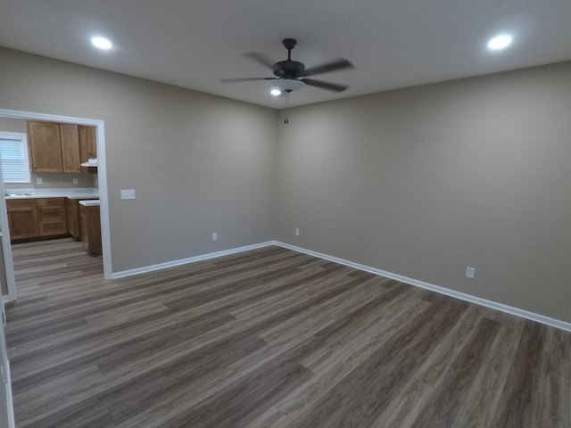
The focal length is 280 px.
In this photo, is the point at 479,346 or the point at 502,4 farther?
the point at 479,346

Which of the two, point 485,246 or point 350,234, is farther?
point 350,234

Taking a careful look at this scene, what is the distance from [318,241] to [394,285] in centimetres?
165

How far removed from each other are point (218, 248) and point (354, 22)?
13.2 feet

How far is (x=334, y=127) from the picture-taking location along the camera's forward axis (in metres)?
4.83

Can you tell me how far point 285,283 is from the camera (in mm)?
3996

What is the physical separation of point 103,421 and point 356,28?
3.35 m

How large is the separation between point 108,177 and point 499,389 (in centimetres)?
467

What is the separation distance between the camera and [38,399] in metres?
1.90

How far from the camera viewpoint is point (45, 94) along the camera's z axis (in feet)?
10.6

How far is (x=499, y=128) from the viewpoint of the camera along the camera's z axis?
3.27 meters

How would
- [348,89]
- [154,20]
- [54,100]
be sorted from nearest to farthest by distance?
[154,20]
[54,100]
[348,89]

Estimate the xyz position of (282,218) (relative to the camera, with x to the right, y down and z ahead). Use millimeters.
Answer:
(-65, 83, 5902)

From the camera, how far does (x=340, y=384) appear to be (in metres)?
2.14

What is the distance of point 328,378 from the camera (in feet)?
7.22

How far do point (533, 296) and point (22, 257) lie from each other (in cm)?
741

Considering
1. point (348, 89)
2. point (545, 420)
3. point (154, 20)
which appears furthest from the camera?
point (348, 89)

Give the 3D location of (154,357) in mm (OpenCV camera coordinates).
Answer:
(-1097, 1202, 2385)

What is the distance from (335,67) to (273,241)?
13.6ft

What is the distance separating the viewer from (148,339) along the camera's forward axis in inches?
103

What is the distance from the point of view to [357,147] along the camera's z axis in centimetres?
457

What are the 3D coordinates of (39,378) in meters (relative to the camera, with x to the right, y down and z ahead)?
(-1.81, 1.21, 2.09)
